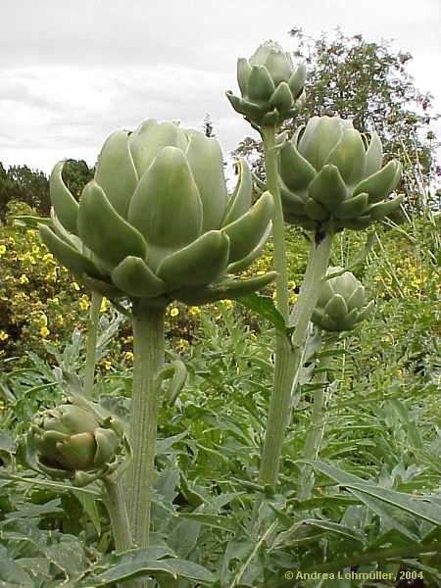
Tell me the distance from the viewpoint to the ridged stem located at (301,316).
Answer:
842 mm
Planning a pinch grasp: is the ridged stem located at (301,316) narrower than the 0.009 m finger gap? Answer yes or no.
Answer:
No
